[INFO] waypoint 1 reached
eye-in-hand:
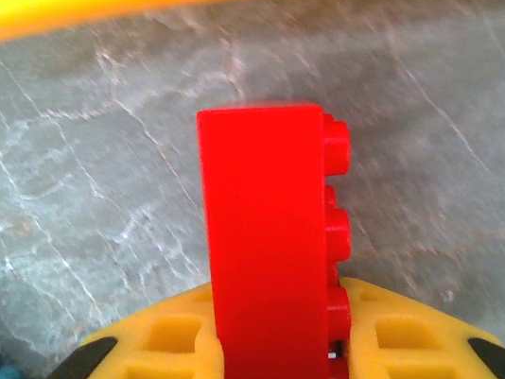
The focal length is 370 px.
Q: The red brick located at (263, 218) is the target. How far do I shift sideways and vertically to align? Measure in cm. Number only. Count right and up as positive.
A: [-0.5, +3.6]
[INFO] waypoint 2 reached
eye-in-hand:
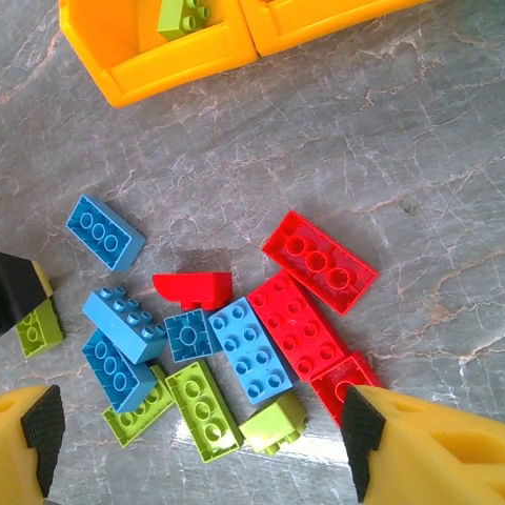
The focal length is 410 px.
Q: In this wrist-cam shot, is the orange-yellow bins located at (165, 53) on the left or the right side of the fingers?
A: left
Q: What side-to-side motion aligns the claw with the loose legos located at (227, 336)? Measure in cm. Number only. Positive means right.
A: +1.8
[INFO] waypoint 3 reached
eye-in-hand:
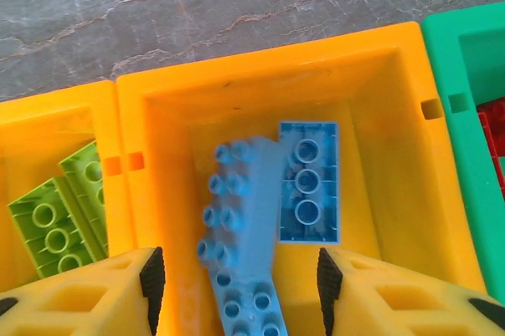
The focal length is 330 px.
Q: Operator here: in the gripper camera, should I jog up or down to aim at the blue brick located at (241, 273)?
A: down
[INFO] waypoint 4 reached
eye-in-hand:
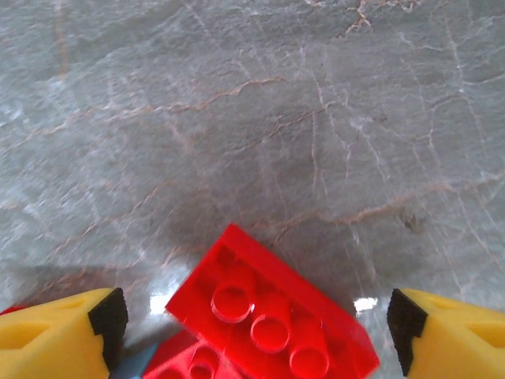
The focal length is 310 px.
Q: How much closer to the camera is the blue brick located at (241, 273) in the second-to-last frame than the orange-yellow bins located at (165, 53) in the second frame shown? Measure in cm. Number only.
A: 12.5
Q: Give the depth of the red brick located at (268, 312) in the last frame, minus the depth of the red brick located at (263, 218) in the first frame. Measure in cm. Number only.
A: 3.6
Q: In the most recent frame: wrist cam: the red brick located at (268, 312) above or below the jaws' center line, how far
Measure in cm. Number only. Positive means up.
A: -0.6
